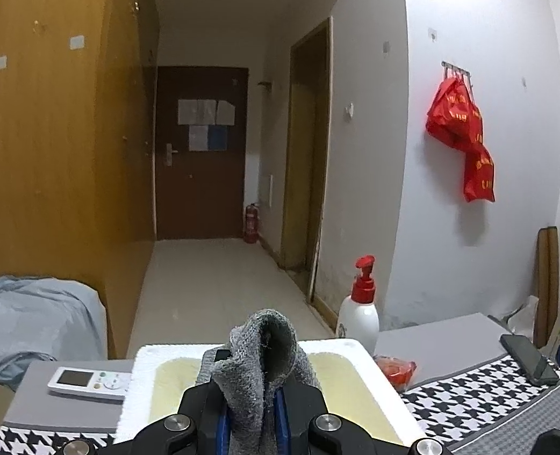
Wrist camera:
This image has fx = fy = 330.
Out of the point at (418, 201) and the point at (93, 229), closest to the camera is the point at (93, 229).
Out of the point at (170, 80) and the point at (460, 186), closest to the camera is the point at (460, 186).
Out of the point at (146, 271) and the point at (26, 219), closest to the camera is the point at (26, 219).
Between the point at (146, 271) and the point at (418, 201), the distance is 7 ft.
The actual distance between the point at (26, 219) and the point at (170, 80) is close to 9 ft.
